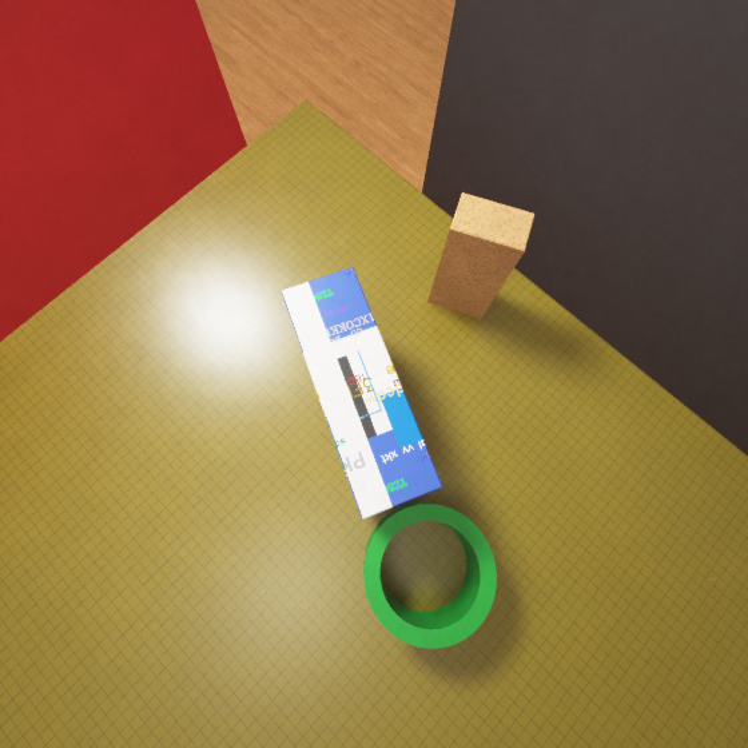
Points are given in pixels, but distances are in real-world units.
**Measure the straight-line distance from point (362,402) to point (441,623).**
around 18.4 cm

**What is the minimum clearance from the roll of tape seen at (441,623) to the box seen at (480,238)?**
around 18.4 cm

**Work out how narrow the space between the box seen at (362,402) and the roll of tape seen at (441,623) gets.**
around 0.8 cm

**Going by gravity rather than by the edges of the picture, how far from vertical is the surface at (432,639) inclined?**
around 90 deg

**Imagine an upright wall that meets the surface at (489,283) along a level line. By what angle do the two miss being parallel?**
around 0 deg

